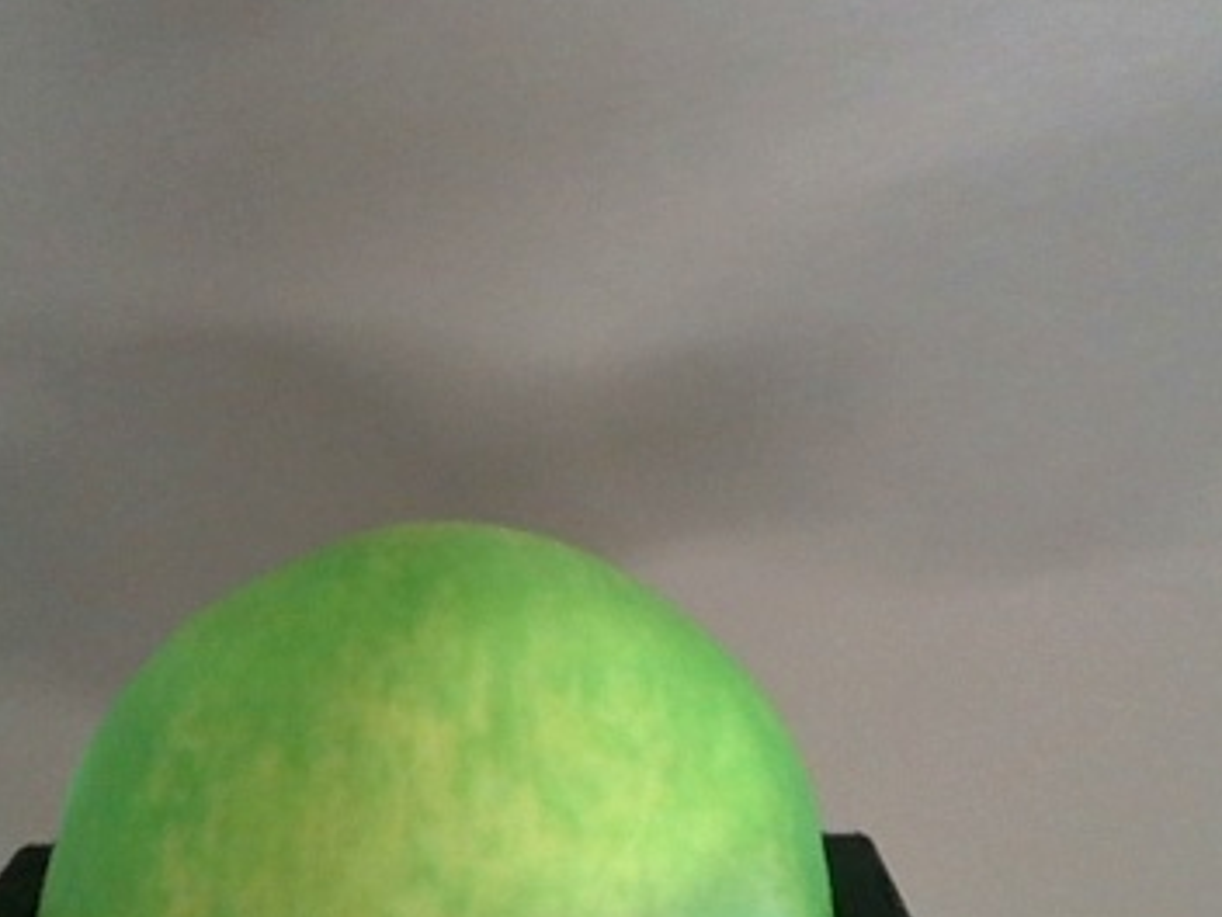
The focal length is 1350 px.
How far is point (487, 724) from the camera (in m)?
0.114
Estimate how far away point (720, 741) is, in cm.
12.4
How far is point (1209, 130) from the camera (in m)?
0.210
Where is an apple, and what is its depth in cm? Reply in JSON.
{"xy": [439, 884], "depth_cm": 10.6}
